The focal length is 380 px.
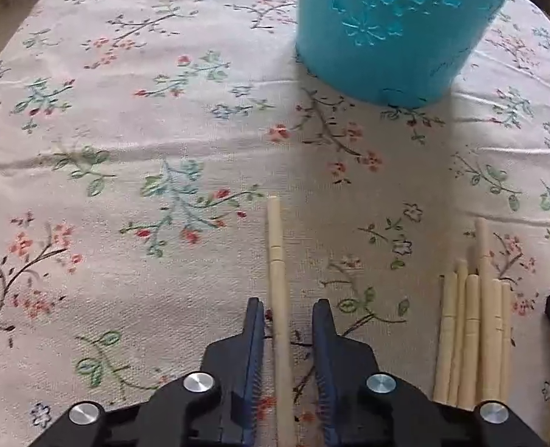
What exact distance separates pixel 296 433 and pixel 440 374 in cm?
5.8

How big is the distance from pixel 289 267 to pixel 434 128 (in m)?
0.11

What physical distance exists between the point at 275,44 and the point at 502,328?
7.66 inches

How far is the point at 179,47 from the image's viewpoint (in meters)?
0.20

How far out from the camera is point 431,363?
126mm

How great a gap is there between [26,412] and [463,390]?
0.16 m

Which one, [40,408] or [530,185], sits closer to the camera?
[40,408]

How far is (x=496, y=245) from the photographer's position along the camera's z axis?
154mm

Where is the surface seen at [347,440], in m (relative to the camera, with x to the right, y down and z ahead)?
(0.014, 0.043, 0.065)

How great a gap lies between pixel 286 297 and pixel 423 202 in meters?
0.08

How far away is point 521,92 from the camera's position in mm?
212

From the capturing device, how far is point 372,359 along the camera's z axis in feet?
0.30

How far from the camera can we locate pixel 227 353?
9.1cm

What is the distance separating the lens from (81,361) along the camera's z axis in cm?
11.5

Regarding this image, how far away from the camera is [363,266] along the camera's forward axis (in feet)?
0.47

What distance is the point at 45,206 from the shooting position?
14.2 centimetres

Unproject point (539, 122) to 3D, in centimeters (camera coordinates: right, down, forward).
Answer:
(17.8, -6.8, 20.0)

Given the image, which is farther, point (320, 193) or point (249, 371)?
point (320, 193)

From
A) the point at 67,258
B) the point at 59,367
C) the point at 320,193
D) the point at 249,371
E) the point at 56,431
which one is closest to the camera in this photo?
the point at 56,431

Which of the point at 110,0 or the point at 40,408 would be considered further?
the point at 110,0

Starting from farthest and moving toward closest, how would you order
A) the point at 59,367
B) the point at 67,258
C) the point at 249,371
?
1. the point at 67,258
2. the point at 59,367
3. the point at 249,371

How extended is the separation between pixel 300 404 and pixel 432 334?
0.06 meters

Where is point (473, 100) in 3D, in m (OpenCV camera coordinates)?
(0.123, -0.076, 0.201)
